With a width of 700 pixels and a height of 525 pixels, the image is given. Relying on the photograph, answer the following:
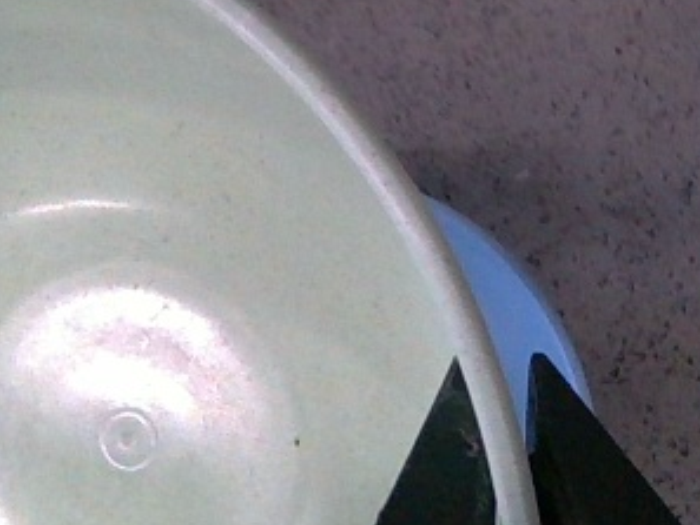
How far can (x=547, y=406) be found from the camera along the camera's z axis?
0.09 metres

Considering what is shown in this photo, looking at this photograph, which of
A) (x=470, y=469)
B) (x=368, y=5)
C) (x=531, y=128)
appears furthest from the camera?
(x=368, y=5)

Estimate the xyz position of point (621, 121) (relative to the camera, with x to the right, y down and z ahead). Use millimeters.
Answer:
(77, -40, 261)

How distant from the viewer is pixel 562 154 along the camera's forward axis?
0.26m

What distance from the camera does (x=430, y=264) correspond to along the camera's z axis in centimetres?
8.5

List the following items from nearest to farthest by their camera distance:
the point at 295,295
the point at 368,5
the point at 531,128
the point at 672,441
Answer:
the point at 295,295, the point at 672,441, the point at 531,128, the point at 368,5

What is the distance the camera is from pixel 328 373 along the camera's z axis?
0.14 m

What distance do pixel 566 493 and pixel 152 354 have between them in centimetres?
8.5

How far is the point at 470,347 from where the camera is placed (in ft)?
0.28

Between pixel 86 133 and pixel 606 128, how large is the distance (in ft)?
0.55

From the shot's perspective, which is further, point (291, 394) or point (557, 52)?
point (557, 52)

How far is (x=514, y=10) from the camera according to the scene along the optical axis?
278 mm

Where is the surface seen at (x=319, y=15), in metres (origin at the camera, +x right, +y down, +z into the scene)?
(-0.010, -0.079, 0.293)

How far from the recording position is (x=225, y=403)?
14.5 centimetres

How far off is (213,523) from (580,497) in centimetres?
8.2

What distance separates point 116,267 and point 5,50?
3.8 cm

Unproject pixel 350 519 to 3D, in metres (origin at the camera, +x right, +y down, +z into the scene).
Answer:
(0.000, 0.036, 0.137)

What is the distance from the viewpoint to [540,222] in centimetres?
25.8

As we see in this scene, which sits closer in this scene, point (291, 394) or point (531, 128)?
point (291, 394)

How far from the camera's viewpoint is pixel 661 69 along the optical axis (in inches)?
10.32

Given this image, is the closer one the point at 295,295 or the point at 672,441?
the point at 295,295
